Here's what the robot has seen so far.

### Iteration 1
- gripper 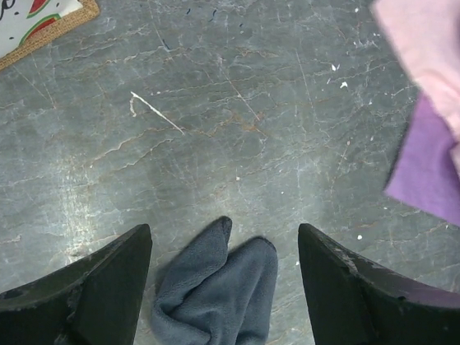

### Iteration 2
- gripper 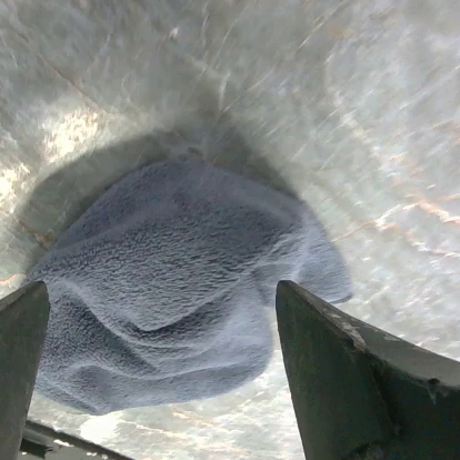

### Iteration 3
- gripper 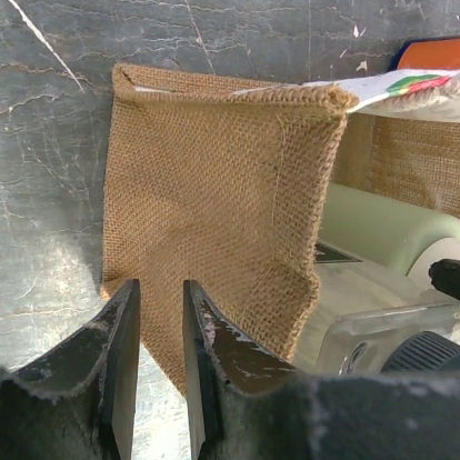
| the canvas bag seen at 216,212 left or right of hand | Right. |
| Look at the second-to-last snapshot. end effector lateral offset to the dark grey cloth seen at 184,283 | Right: 0.009 m. |
